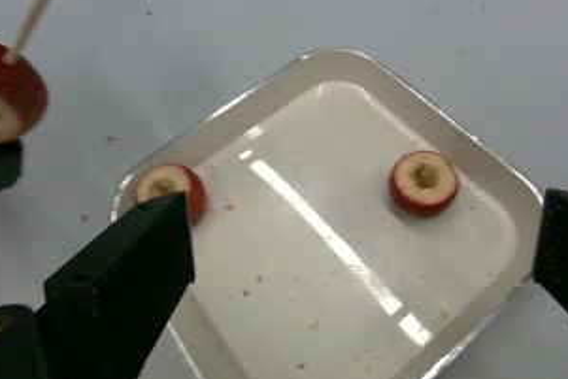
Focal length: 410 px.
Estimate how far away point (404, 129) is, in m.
0.209
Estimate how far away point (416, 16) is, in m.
0.251
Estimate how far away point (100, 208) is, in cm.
20.6
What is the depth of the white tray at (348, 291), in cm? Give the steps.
True size ≈ 15.1 cm
Edges: (180, 342), (481, 144)
Size in the image = √((481 − 180)² + (342 − 144)²) = 360 px
Distance from the camera = focal length × true size / size in the image = 410 × 15.1 / 360 = 17.2 cm
